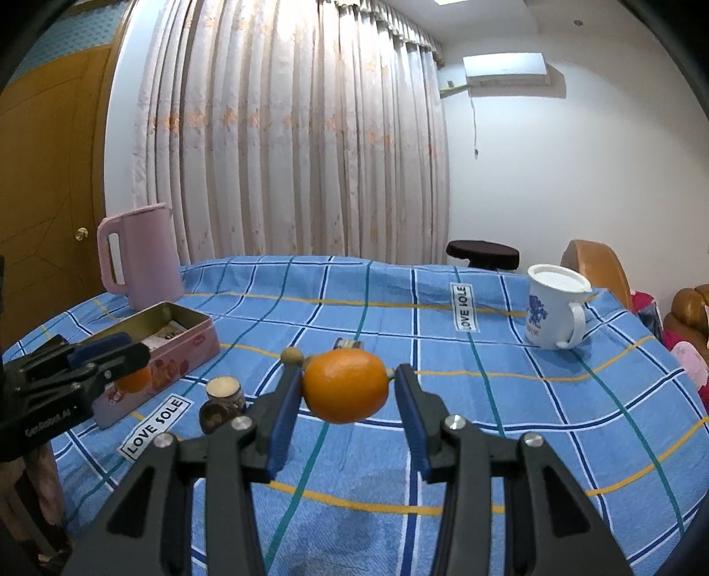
> Which is more close to camera, the spot at pixel [374, 245] or the spot at pixel [223, 101]?
a: the spot at pixel [223, 101] b: the spot at pixel [374, 245]
a
> Calculate the distance from the spot at pixel [438, 363] to the spot at pixel [403, 496].
a: 17 centimetres b: 37 centimetres
a
> Which is closest to the camera between the spot at pixel [438, 363] and the spot at pixel [453, 231]?
a: the spot at pixel [438, 363] b: the spot at pixel [453, 231]
a
> Distance of the spot at pixel [453, 231] relative to the spot at pixel [374, 245]?
a: 111 centimetres b: 49 centimetres c: 74 centimetres
a
> Which is further off, the spot at pixel [406, 209] or the spot at pixel [403, 496]?
a: the spot at pixel [406, 209] b: the spot at pixel [403, 496]
a
> What's the range from the camera to the spot at pixel [181, 237]?
a: 176 centimetres b: 55 centimetres c: 316 centimetres d: 98 centimetres
d
